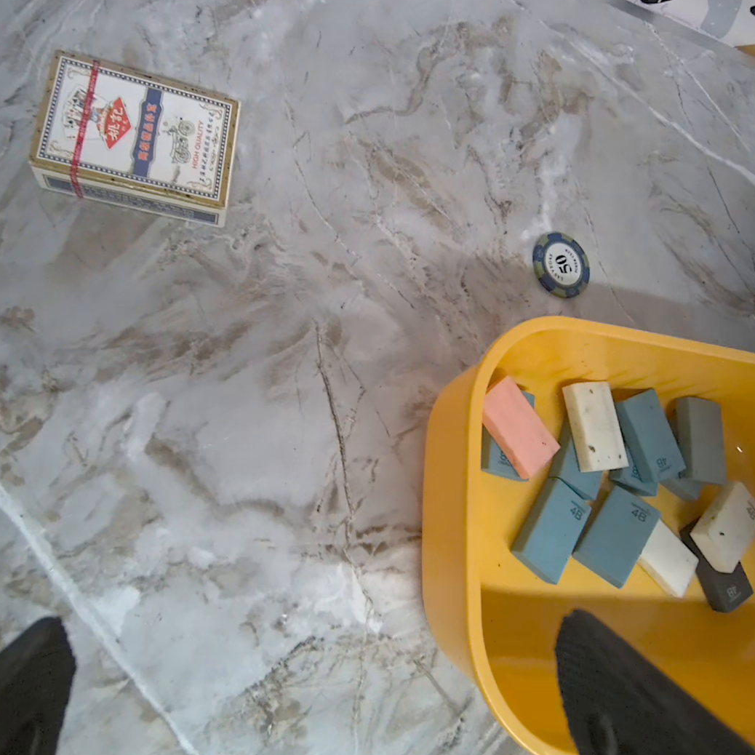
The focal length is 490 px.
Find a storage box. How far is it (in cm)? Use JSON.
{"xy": [135, 136], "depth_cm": 23.2}
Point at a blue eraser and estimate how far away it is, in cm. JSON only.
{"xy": [620, 530], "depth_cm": 25.6}
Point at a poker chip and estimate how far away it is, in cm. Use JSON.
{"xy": [562, 263], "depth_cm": 30.3}
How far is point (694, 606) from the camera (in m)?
0.276
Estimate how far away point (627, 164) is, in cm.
34.0
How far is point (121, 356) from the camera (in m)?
0.228
